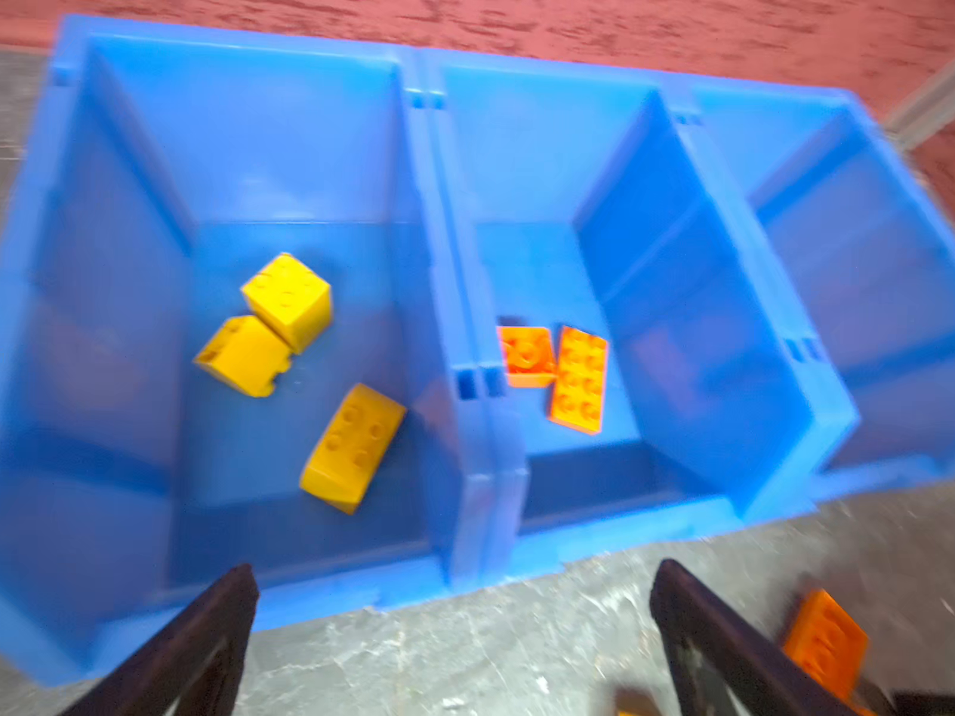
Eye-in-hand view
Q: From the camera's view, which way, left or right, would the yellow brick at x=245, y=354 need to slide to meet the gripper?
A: right
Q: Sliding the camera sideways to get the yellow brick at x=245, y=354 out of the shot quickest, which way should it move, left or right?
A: right
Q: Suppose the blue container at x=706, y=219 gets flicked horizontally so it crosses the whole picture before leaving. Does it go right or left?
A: left
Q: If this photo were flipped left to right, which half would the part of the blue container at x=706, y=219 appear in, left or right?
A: left
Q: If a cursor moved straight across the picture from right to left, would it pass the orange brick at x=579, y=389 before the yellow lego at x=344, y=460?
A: yes
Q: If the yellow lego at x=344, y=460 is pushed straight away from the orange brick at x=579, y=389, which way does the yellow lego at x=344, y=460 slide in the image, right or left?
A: left
